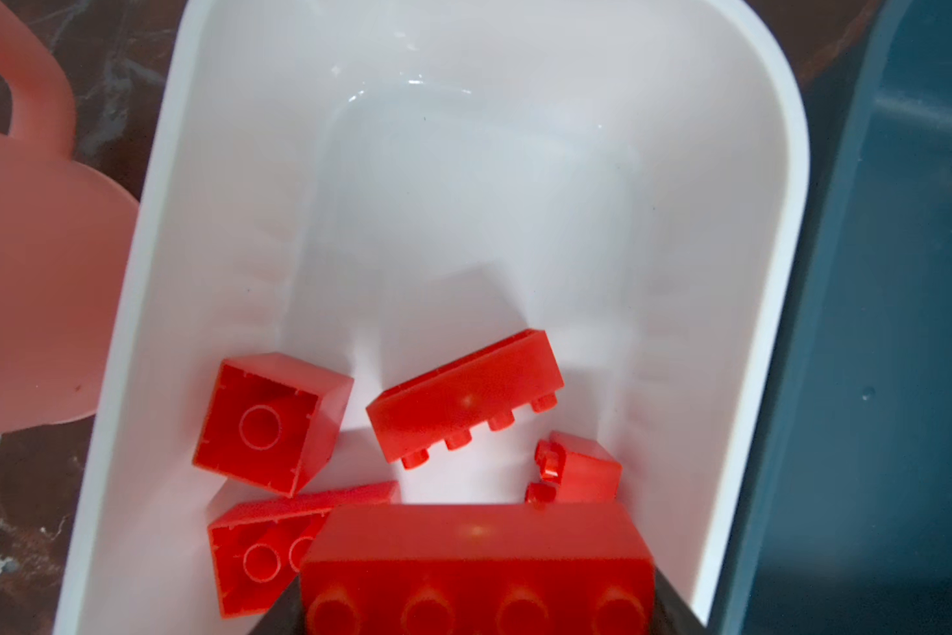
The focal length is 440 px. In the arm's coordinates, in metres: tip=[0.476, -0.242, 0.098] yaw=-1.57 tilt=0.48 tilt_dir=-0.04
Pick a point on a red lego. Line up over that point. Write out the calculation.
Red lego: pixel (476, 617)
Going straight down, the gripper lands at: (476, 593)
Offset right in the image ≈ 0.000 m
Offset up in the image ≈ 0.007 m (as if seen from straight overhead; perspective puts the point's pixel below the landing spot)
Image right, in the arm's axes = (cos(yaw), sin(yaw)) = (cos(-1.57), sin(-1.57)) = (0.001, -1.000)
Image up, in the arm's axes = (-sin(yaw), cos(yaw)) = (1.000, 0.001)
Move = offset right × image right + offset up × image up = 0.000 × (0.001, -1.000) + 0.007 × (1.000, 0.001) = (0.007, 0.000) m
Goal = tip + move = (0.476, -0.242) + (0.007, 0.000) = (0.483, -0.242) m
Distance to move = √(0.007² + 0.000²) = 0.007 m
Lined up before moving (within 0.02 m)? 0.007 < 0.02, so yes
